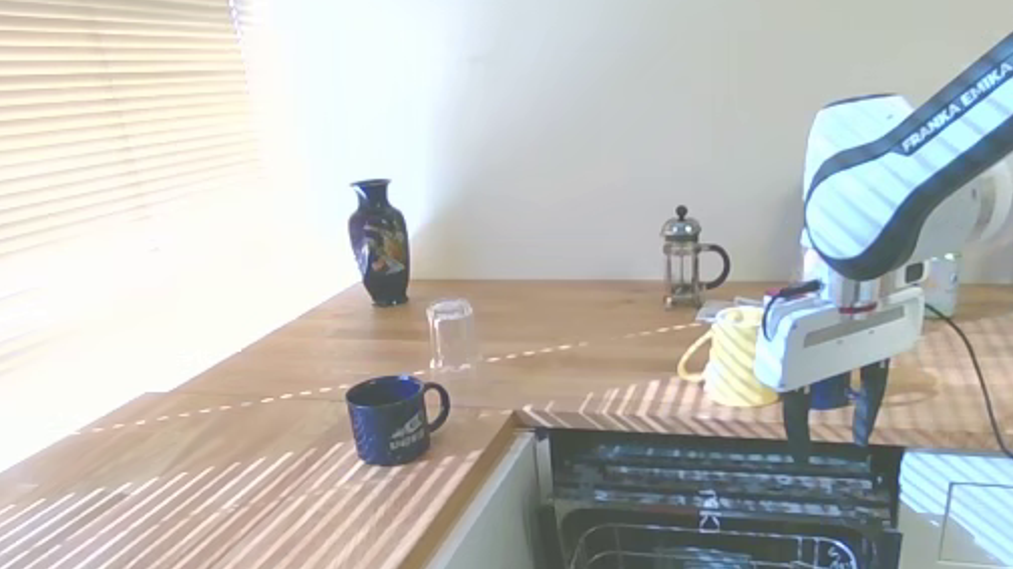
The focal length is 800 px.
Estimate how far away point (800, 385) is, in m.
0.774
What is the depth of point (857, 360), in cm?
79.3
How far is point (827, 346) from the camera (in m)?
0.765
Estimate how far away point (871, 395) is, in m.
0.830
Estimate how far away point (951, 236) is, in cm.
62.5
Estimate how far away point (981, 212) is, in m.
0.631
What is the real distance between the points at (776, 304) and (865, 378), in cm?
16.5
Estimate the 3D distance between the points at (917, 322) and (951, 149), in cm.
31.0
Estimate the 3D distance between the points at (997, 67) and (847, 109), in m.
0.184
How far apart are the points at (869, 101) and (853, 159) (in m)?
0.121
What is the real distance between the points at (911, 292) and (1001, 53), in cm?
31.4
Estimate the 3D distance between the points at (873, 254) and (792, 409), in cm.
23.0
